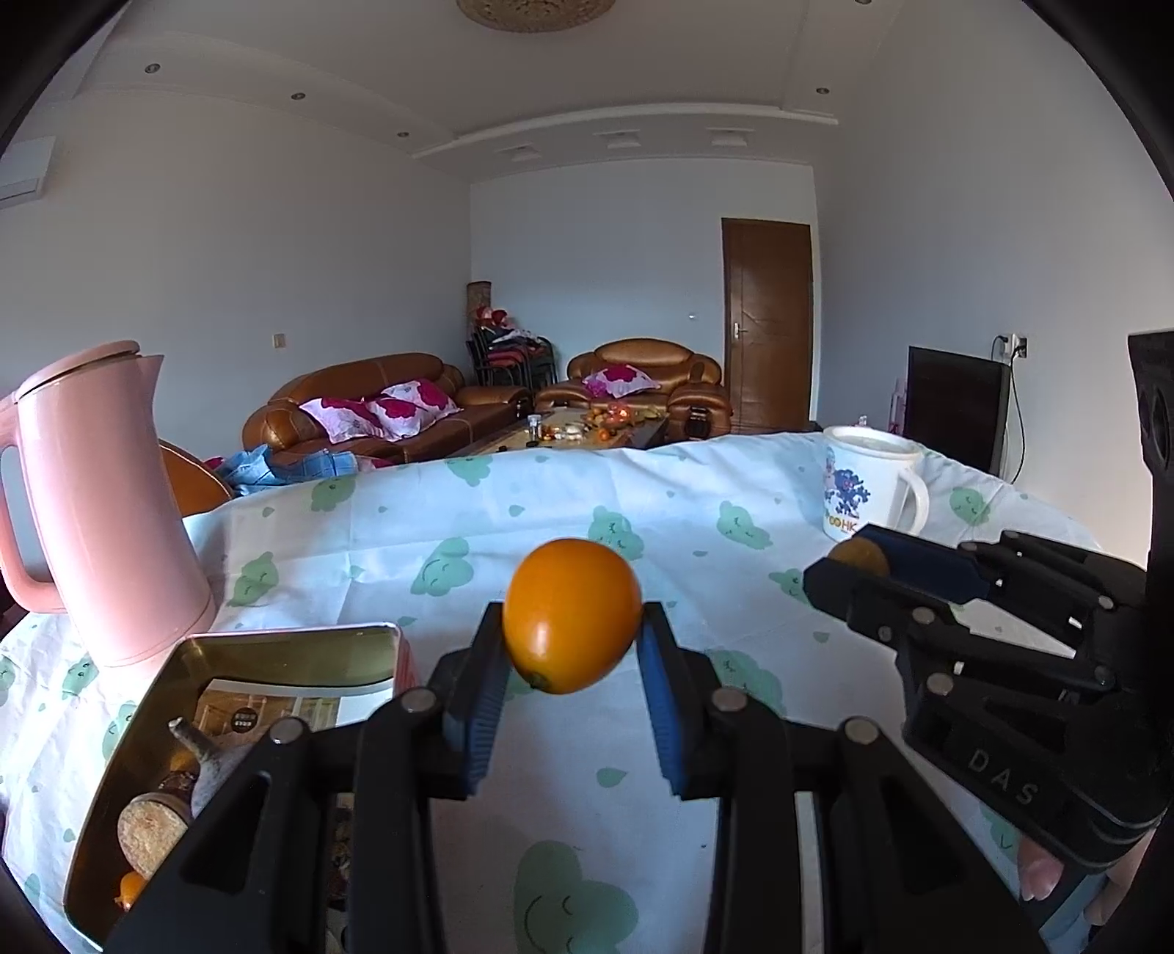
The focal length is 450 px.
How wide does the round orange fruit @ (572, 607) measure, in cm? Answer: 3.2 cm
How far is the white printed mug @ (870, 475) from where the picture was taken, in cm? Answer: 32.1 cm
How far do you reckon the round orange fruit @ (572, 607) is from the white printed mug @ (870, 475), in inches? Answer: 13.4 in
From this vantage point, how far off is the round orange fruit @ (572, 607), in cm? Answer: 9.8 cm
